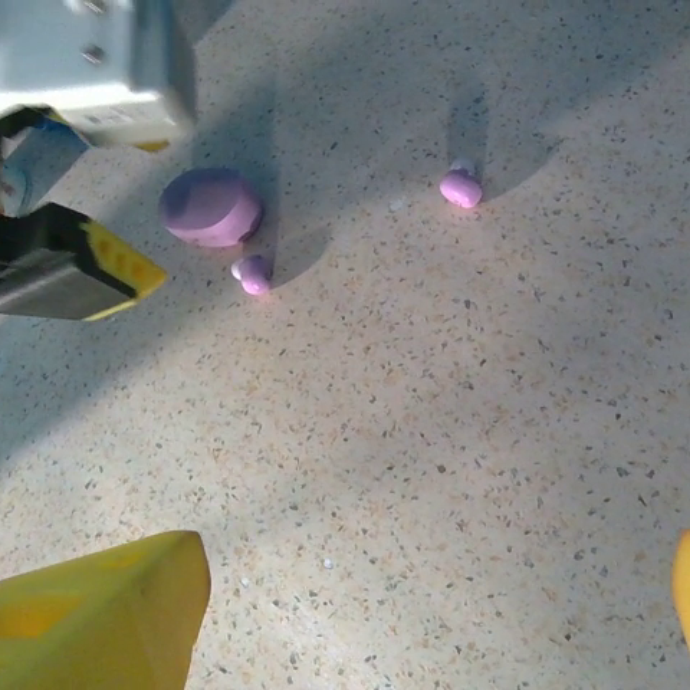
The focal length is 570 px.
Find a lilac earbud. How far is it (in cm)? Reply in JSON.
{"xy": [462, 190], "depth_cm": 26.3}
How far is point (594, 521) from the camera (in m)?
0.206
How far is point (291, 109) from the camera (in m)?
0.345
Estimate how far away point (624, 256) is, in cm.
23.7
